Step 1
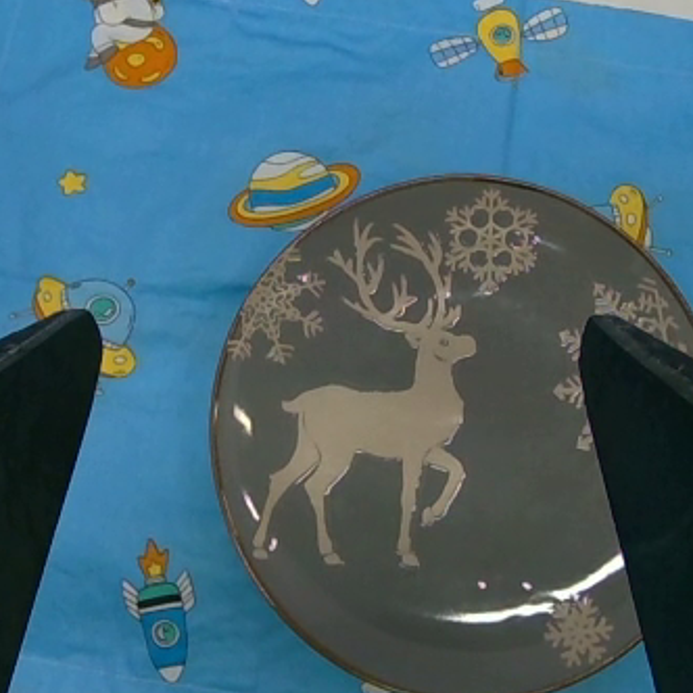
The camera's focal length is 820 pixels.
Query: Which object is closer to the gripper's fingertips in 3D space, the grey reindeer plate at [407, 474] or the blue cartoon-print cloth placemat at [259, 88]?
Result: the grey reindeer plate
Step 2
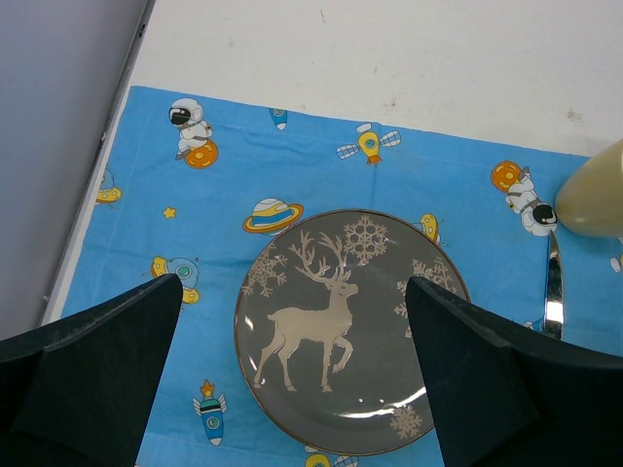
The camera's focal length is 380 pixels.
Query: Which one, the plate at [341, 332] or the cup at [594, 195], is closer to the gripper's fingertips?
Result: the plate
